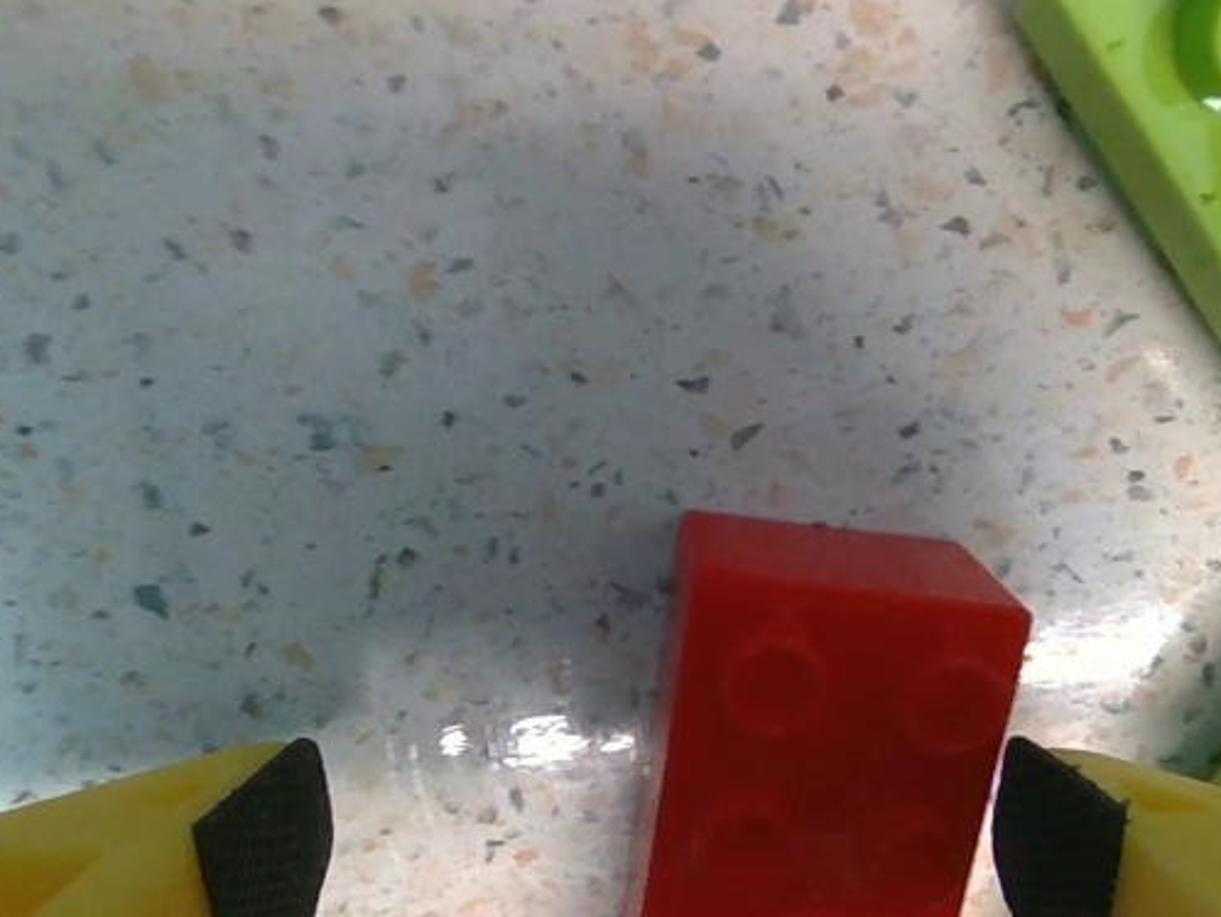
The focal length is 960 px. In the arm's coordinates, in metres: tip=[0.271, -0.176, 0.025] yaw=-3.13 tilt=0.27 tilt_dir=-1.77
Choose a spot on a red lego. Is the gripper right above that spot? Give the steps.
Red lego: pixel (834, 766)
Spot straight below the gripper: (662, 795)
Offset right in the picture ≈ 0.016 m
Offset up in the picture ≈ 0.005 m
Picture right, in the arm's axes = (cos(yaw), sin(yaw)) = (cos(-3.13), sin(-3.13)) = (-1.000, -0.012)
Picture up, in the arm's axes = (-sin(yaw), cos(yaw)) = (0.012, -1.000)
Move = offset right · picture right + offset up · picture up = 0.016 · (-1.000, -0.012) + 0.005 · (0.012, -1.000) = (-0.016, -0.005) m
Goal = tip + move = (0.271, -0.176) + (-0.016, -0.005) = (0.255, -0.181) m
Length of the move = √((-0.016)² + (-0.005)²) = 0.017 m
Lined up (within 0.02 m)? 0.017 < 0.02, so yes
